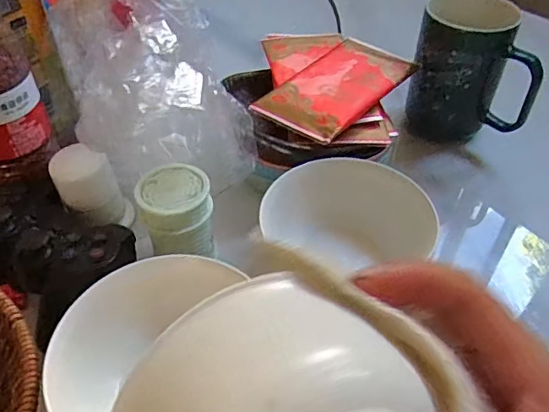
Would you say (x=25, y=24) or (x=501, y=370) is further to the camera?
(x=25, y=24)

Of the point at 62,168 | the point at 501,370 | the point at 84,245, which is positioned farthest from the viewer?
the point at 62,168

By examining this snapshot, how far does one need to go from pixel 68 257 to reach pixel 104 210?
61mm

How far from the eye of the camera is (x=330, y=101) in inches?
15.32

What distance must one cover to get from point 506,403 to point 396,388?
0.165 ft

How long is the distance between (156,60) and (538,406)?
25.4 cm

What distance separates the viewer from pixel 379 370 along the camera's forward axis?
0.143 m

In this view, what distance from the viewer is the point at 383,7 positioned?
69.6cm

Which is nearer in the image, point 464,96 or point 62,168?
point 62,168

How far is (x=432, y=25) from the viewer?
1.419 feet

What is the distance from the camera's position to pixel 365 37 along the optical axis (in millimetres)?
620

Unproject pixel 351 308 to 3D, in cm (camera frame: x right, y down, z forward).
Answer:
(2.4, 3.2, 15.5)

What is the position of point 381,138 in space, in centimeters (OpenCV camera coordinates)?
(8.4, -5.3, 38.9)

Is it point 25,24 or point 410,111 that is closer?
point 25,24

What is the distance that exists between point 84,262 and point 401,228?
217 mm

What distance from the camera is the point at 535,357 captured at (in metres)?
0.168

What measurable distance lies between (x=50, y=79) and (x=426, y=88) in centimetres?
33.8

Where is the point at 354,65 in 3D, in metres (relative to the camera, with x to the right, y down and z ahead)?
(0.070, -0.123, 0.433)

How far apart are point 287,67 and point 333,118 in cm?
9.7

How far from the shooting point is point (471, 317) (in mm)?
171

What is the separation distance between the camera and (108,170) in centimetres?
38.9

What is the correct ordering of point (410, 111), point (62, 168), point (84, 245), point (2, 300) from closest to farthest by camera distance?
point (2, 300) < point (84, 245) < point (62, 168) < point (410, 111)

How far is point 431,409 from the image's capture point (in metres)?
0.139
